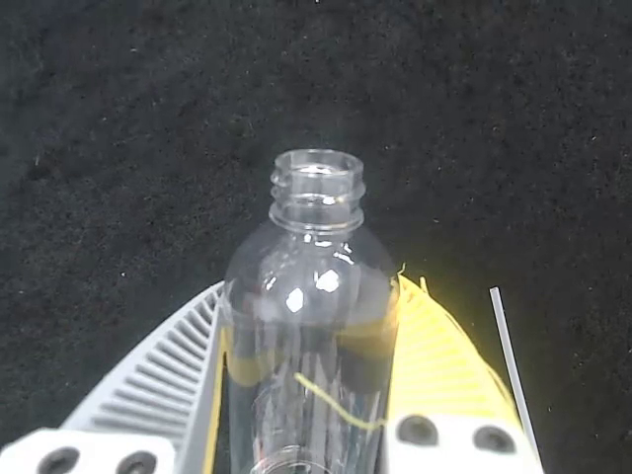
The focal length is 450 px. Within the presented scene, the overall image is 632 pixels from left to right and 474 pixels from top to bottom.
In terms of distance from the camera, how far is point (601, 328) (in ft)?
0.62

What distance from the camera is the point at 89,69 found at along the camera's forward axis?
6.20 inches

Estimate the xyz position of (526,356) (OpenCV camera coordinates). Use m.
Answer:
(0.089, 0.051, 0.181)

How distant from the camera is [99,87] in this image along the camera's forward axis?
0.517ft

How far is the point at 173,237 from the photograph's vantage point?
0.524 feet

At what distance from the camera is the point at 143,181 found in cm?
15.9

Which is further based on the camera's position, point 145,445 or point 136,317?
point 136,317

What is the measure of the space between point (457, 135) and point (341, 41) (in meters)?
0.06

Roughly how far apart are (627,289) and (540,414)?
6.6 cm

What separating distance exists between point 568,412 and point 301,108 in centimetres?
16.3

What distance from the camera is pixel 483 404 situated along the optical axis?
3.37 inches

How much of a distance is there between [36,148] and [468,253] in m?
0.16

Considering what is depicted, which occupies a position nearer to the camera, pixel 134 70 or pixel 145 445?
pixel 145 445

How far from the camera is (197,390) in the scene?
9.0 cm

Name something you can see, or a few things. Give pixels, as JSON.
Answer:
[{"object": "uncapped bottle", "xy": [316, 237]}]

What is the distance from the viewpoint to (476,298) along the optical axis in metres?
0.18

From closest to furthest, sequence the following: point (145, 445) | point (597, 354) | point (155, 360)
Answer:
point (145, 445) < point (155, 360) < point (597, 354)

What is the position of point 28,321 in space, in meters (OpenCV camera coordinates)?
(-0.092, 0.030, 0.150)
